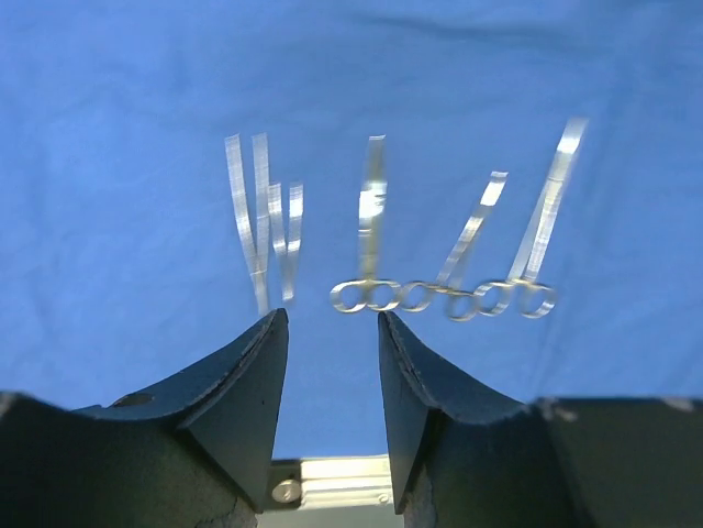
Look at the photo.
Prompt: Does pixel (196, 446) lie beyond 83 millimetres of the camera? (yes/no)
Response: No

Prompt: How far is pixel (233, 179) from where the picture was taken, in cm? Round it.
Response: ~29 centimetres

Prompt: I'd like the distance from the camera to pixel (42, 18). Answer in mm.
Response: ~236 millimetres

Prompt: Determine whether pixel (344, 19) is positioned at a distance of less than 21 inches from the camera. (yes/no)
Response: Yes

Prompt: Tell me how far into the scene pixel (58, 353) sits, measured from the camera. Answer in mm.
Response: ~334 millimetres

